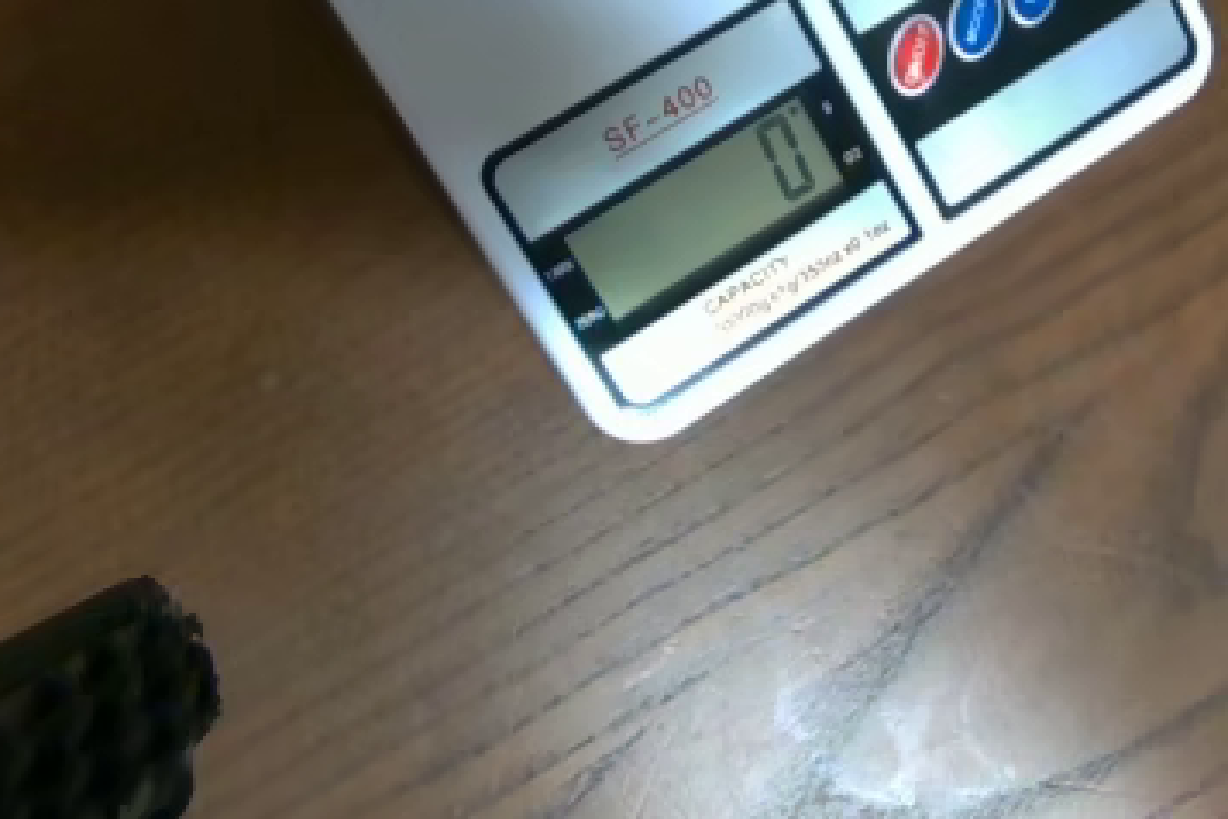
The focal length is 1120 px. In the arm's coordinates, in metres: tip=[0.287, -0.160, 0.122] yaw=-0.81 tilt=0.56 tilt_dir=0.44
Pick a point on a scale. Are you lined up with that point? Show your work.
Scale: at (768, 15)
Where the gripper would land: (606, 482)
Offset right in the image ≈ 0.027 m
Offset up in the image ≈ 0.089 m
Image right, in the arm's axes = (cos(yaw), sin(yaw)) = (cos(-0.81), sin(-0.81)) = (0.689, -0.724)
Image up, in the arm's axes = (-sin(yaw), cos(yaw)) = (0.724, 0.689)
Move = offset right × image right + offset up × image up = 0.027 × (0.689, -0.724) + 0.089 × (0.724, 0.689) = (0.083, 0.042) m
New position = tip + move = (0.287, -0.160) + (0.083, 0.042) = (0.370, -0.118) m
Distance to move = √(0.083² + 0.042²) = 0.093 m
Lined up (within 0.02 m)? 0.093 ≥ 0.02, so no
